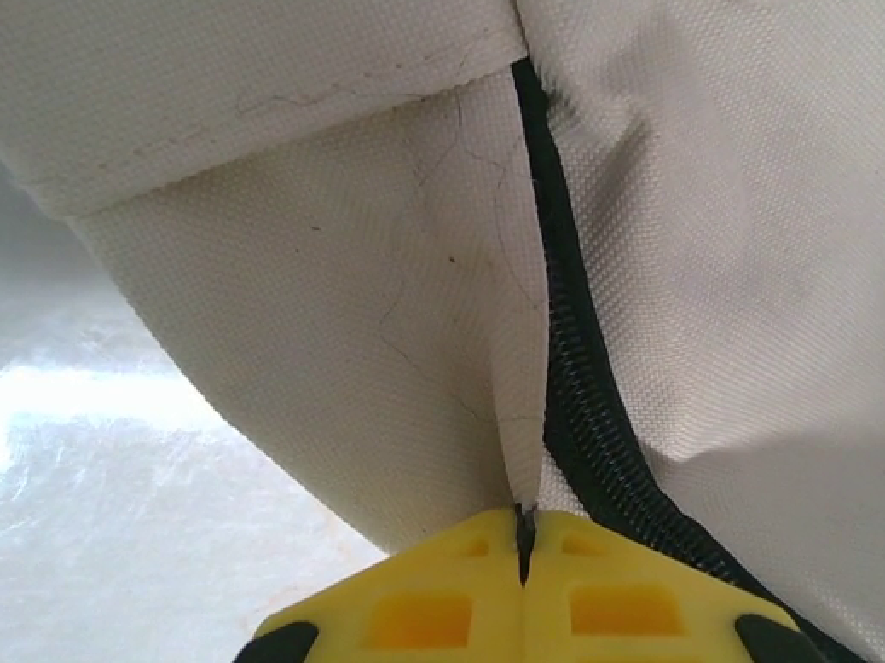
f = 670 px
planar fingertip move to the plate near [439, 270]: not in view
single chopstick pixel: can't see any single chopstick
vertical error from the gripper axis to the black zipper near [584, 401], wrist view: up: 0.5 inches
